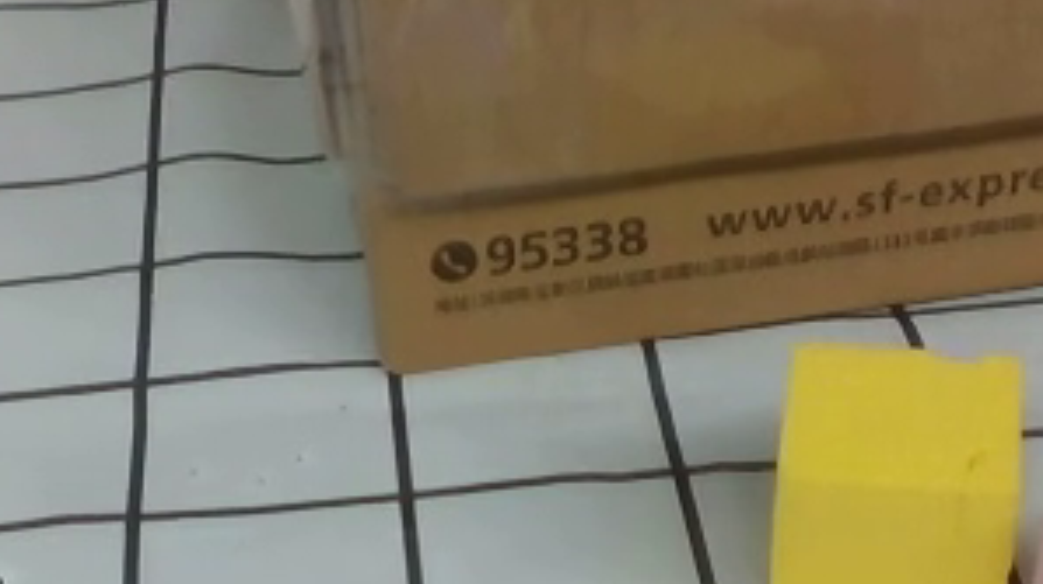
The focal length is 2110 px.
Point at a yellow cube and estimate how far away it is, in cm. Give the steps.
Pixel: (904, 438)
Endpoints: (779, 496), (1016, 515)
Apparent size = sqrt((1016 - 779)**2 + (515 - 496)**2) = 238 px
Real size ~ 3.5 cm
Depth = focal length * real size / apparent size = 2110 * 3.5 / 238 = 31.0 cm
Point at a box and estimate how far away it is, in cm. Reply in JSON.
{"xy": [733, 1], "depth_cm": 35.6}
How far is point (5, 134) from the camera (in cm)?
49.0
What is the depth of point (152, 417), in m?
0.40
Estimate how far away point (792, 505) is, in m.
0.32
